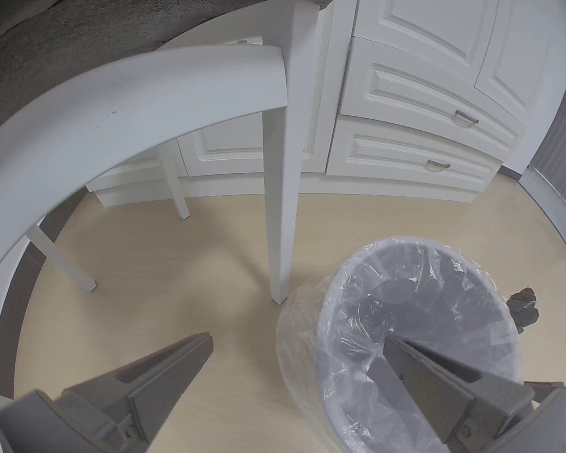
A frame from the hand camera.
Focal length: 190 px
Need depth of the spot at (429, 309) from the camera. about 7.5 inches
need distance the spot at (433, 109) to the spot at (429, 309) about 20.3 inches
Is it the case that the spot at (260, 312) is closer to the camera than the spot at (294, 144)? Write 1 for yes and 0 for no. 0
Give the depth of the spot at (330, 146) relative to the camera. about 19.6 inches
